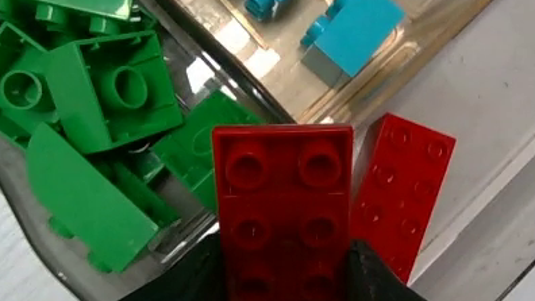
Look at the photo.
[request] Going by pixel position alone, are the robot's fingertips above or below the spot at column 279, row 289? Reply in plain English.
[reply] The robot's fingertips appear above the spot at column 279, row 289 in the photo.
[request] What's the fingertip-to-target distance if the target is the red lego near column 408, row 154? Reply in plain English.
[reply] Distance is 8.1 cm.
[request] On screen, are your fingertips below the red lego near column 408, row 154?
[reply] Yes.
